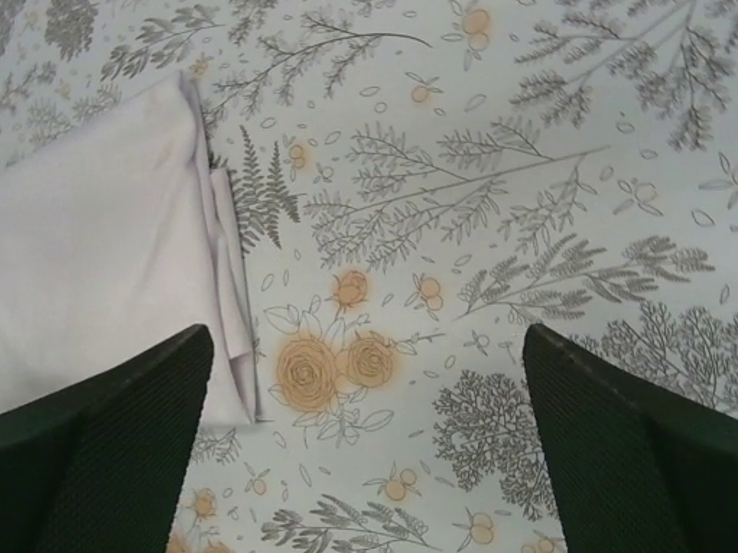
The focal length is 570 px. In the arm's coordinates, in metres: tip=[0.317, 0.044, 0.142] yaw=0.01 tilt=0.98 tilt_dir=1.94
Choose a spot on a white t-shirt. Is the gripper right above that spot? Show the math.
White t-shirt: pixel (98, 260)
Where the gripper would land: (500, 309)
Error right in the image ~ -0.259 m
Error up in the image ~ 0.026 m
Image right, in the arm's axes = (cos(yaw), sin(yaw)) = (cos(0.01), sin(0.01)) = (1.000, 0.010)
Image up, in the arm's axes = (-sin(yaw), cos(yaw)) = (-0.010, 1.000)
Move = error right * image right + error up * image up = -0.259 * (1.000, 0.010) + 0.026 * (-0.010, 1.000) = (-0.259, 0.023) m
Target = tip + move = (0.317, 0.044) + (-0.259, 0.023) = (0.058, 0.067) m
Distance to move = sqrt((-0.259)**2 + 0.023**2) = 0.260 m
Lined up (within 0.02 m)? 0.260 >= 0.02, so no
